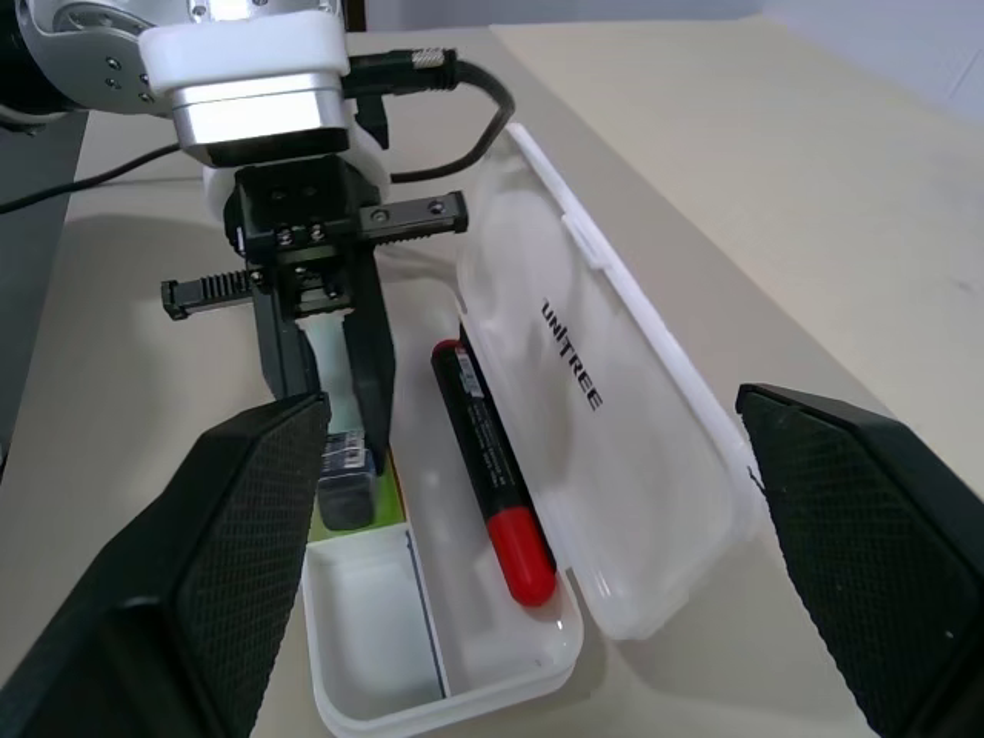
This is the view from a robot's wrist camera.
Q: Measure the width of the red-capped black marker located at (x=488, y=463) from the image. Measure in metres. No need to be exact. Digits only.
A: 0.02
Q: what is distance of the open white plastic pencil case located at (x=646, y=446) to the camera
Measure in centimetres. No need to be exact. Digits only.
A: 17
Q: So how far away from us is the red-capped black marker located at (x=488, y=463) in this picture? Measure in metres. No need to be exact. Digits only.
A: 0.23
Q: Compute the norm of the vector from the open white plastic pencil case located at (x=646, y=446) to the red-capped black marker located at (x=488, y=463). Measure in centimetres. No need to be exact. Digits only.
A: 7
